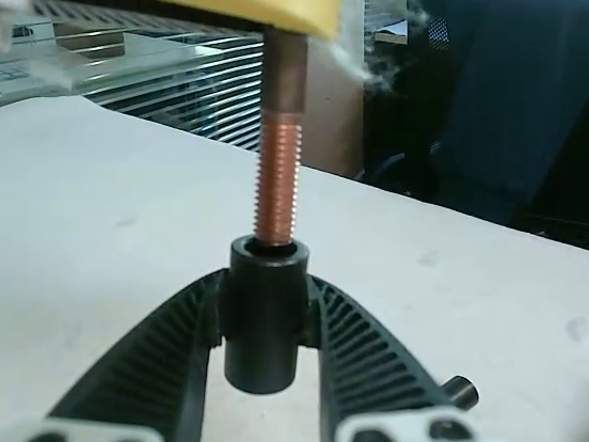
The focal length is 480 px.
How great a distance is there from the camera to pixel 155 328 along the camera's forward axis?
0.107 metres

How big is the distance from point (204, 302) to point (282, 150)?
0.042 metres

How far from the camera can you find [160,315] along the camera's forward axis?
112 millimetres

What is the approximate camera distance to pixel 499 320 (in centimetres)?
34.5

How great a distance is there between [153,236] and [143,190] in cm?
10.4

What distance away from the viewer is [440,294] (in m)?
0.373

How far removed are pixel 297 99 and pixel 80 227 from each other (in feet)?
1.308

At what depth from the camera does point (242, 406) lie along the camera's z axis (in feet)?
0.913

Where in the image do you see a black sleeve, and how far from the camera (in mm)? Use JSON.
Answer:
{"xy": [263, 312], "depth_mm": 121}

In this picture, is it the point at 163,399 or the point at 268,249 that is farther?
the point at 268,249

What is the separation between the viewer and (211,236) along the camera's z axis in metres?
0.445

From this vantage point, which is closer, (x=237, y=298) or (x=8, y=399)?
(x=237, y=298)

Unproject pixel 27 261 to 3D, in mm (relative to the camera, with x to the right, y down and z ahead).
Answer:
(-227, 34, 411)

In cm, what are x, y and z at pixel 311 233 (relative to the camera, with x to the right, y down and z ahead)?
(1.6, 1.2, 45.4)

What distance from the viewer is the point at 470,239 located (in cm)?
46.1

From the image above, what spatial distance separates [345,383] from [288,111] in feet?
0.207

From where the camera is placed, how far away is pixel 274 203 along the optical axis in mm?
120

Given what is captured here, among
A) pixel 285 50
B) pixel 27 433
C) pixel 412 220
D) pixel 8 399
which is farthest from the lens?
pixel 412 220
